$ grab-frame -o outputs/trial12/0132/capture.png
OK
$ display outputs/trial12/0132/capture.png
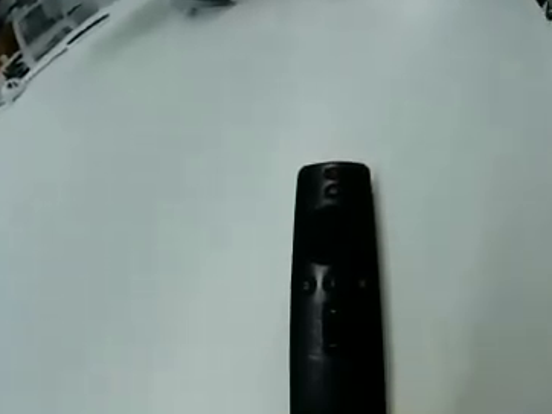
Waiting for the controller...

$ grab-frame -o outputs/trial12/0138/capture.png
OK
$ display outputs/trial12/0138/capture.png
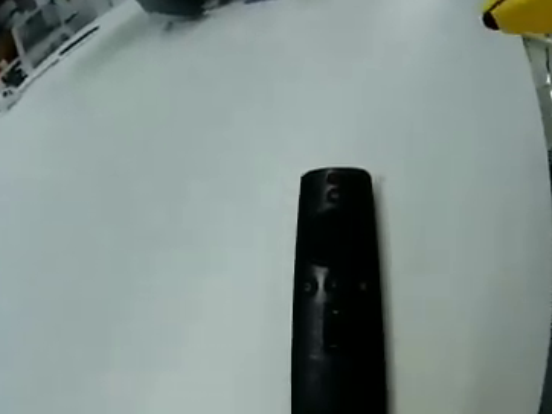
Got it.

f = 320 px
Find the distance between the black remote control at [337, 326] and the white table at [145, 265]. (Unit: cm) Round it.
roughly 12 cm

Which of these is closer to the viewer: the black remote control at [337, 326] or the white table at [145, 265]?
the black remote control

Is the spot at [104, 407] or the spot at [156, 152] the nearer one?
the spot at [104, 407]

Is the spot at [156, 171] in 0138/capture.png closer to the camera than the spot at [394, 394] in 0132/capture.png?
no

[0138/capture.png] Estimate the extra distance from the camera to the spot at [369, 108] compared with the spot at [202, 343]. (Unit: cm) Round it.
roughly 8 cm

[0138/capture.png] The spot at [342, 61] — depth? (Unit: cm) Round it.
roughly 27 cm

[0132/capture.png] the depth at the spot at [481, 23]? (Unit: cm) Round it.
roughly 28 cm

